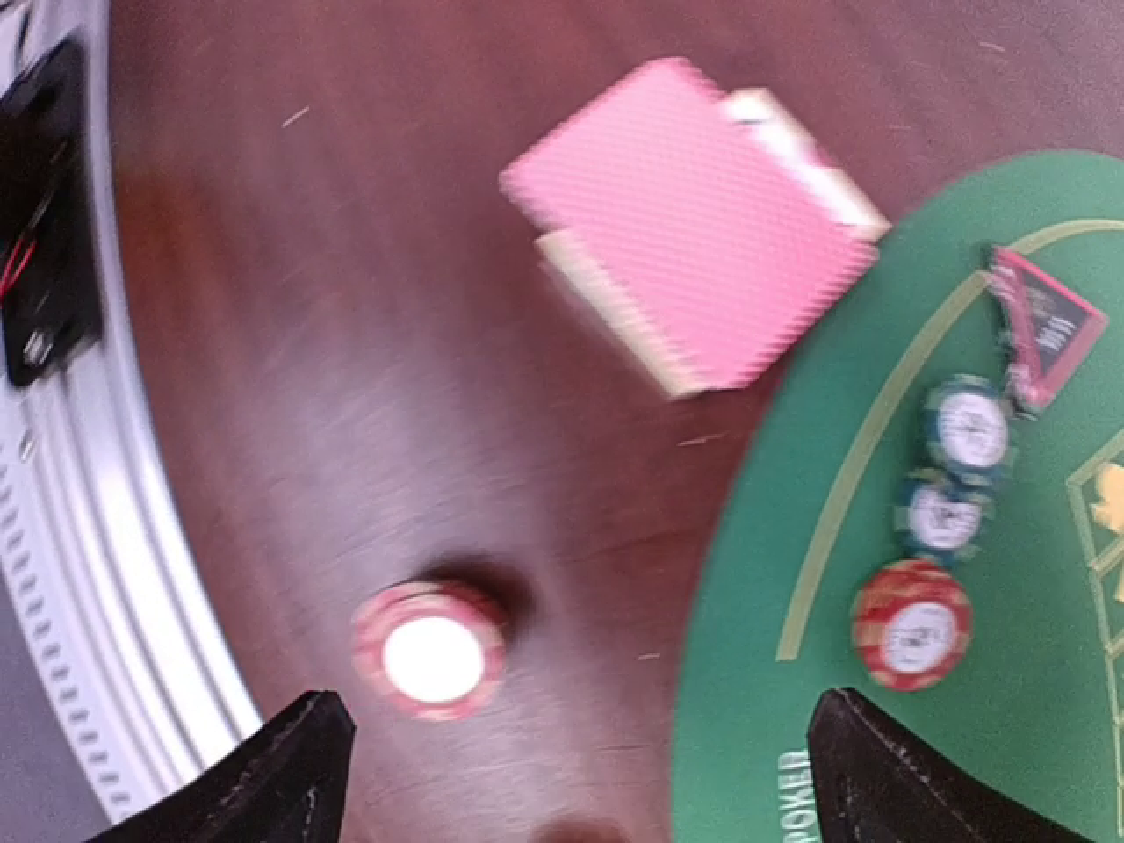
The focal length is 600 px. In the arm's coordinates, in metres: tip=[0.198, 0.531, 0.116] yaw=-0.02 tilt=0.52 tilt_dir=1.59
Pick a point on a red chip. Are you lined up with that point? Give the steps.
Red chip: at (910, 610)
Going straight down, the gripper lands at: (586, 615)
Error right in the image ~ 0.108 m
Error up in the image ~ -0.003 m
Image right, in the arm's axes = (cos(yaw), sin(yaw)) = (cos(-0.02), sin(-0.02)) = (1.000, -0.020)
Image up, in the arm's axes = (-sin(yaw), cos(yaw)) = (0.020, 1.000)
Move = error right * image right + error up * image up = 0.108 * (1.000, -0.020) + (-0.003) * (0.020, 1.000) = (0.108, -0.005) m
Target = tip + move = (0.198, 0.531) + (0.108, -0.005) = (0.306, 0.526) m
Length of the move = sqrt(0.108**2 + (-0.005)**2) = 0.108 m
Lined up (within 0.02 m)? 0.108 >= 0.02, so no
